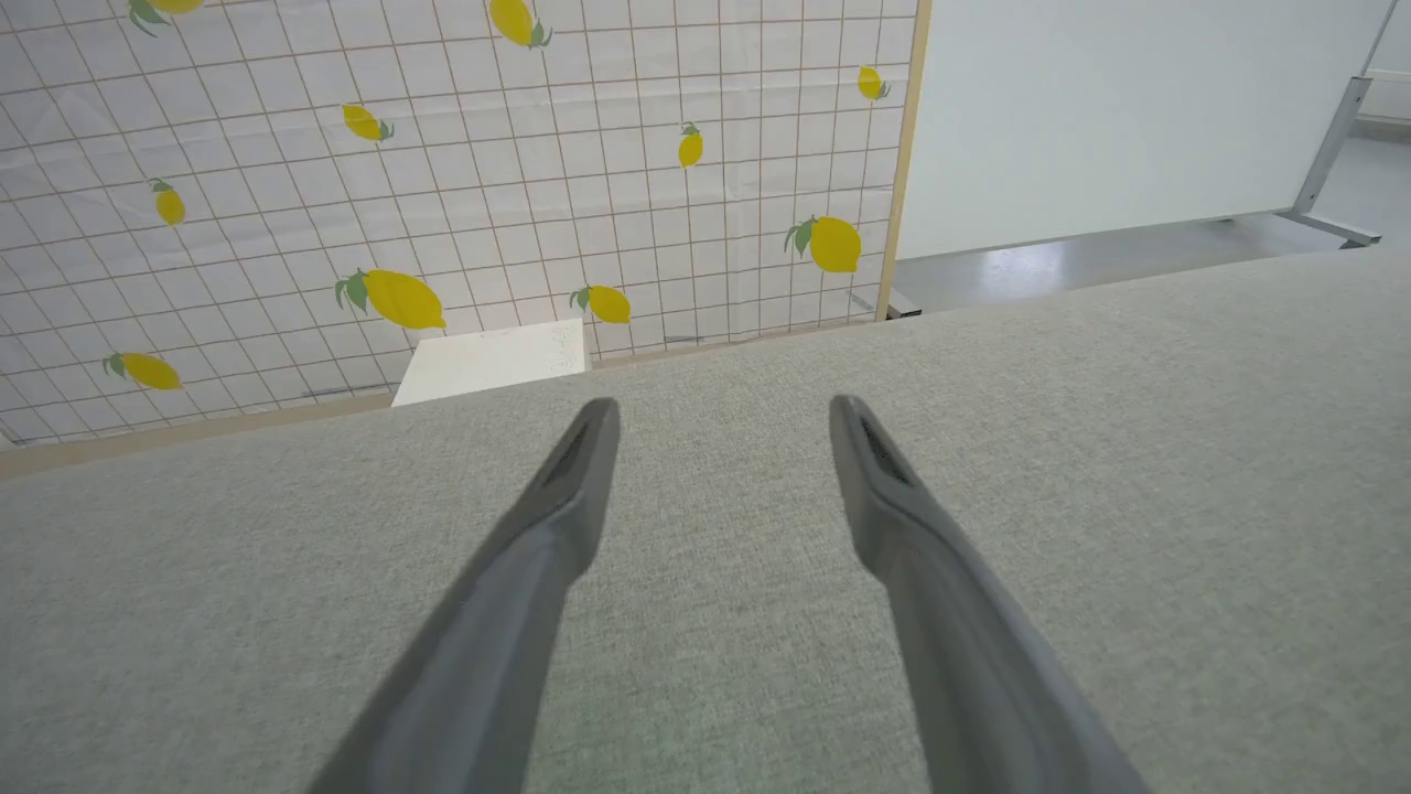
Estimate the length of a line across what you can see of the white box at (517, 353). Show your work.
Real size ≈ 22.9 cm
Opposite edges: (405, 374), (585, 341)
Size in pixels = √((585 − 405)² + (374 − 341)²) = 183 px
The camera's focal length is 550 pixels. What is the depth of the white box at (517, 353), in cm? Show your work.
Depth = focal length × real size ÷ size in pixels = 550 × 22.9 ÷ 183 = 68.8 cm
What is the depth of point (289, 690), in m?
0.141
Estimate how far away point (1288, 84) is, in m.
1.025
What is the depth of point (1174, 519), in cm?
16.5
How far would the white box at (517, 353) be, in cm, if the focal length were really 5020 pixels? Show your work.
Depth = focal length × real size ÷ size in pixels = 5020 × 22.9 ÷ 183 = 628.2 cm
